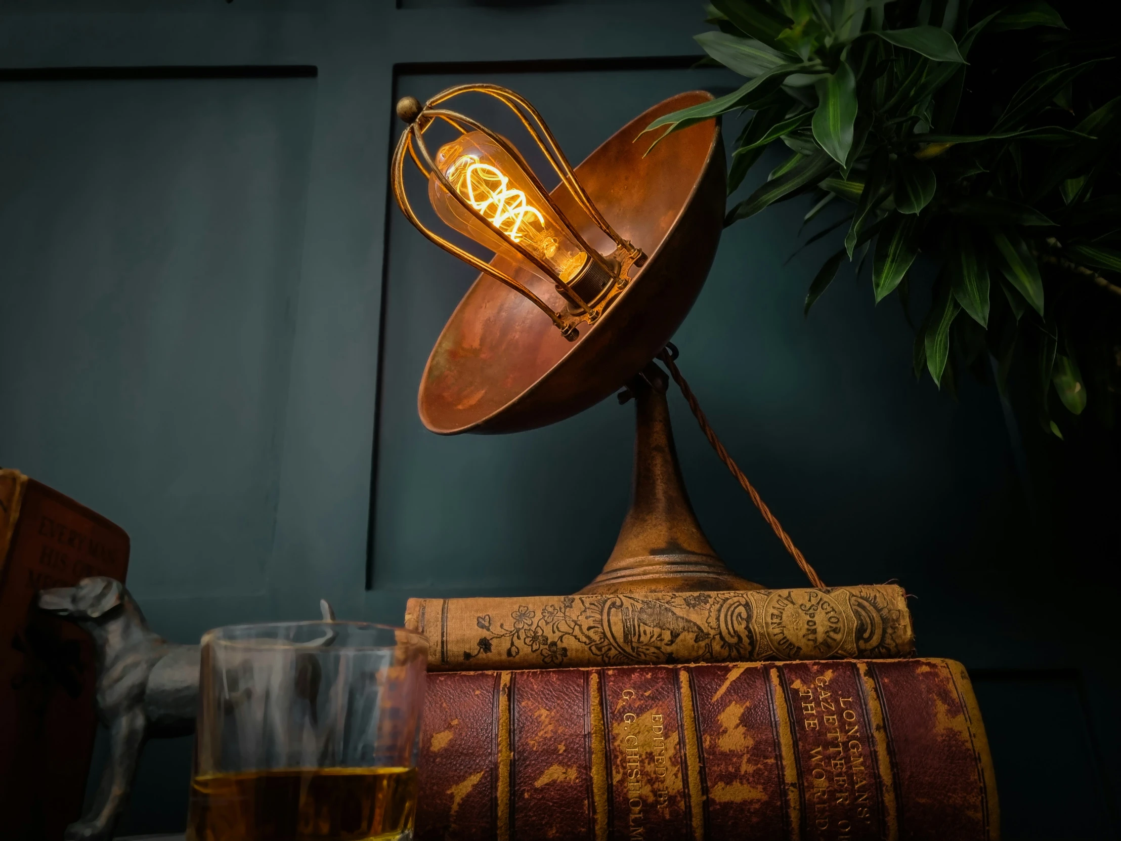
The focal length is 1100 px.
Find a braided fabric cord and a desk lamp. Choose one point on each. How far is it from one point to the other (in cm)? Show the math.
Braided fabric cord: pixel (737, 470), depth ≈ 48.1 cm
Desk lamp: pixel (579, 304), depth ≈ 47.1 cm
Gap in the image plane ≈ 10.0 cm
Depth gap = 48.1 − 47.1 = 1.0 cm
Distance = √(gap in the image plane² + depth gap²) = √(10.0² + 1.0²) = 10.0 cm
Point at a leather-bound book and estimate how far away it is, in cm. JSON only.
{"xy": [665, 629], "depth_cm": 39.1}
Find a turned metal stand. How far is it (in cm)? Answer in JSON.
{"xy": [660, 512], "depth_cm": 46.3}
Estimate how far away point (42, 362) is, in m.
0.600
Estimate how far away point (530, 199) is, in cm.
47.7
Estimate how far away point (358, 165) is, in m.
0.645
